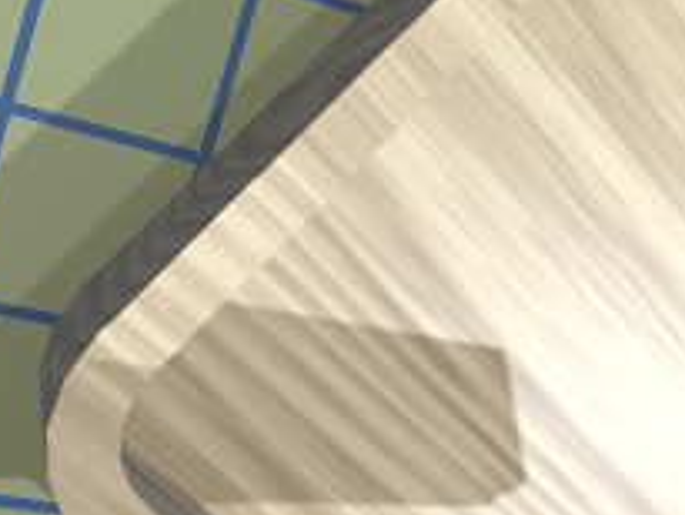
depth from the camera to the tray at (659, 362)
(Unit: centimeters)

11.7

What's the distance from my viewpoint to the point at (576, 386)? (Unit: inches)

4.5

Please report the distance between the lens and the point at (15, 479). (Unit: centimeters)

10.6

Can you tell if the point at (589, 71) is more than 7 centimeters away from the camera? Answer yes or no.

Yes.

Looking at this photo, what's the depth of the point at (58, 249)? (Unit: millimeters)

102

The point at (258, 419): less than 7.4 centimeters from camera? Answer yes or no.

No.

